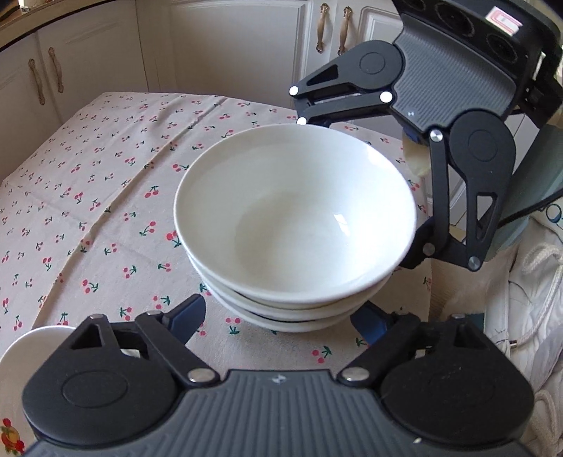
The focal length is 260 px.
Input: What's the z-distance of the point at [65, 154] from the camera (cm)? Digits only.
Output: 27
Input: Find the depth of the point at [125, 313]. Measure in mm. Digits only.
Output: 162
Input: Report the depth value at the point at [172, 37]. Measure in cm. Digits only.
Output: 59
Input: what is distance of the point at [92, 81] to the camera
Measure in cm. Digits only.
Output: 51
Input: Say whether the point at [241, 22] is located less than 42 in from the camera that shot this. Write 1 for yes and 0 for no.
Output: 1
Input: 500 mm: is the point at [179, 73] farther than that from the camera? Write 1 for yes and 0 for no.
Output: 1
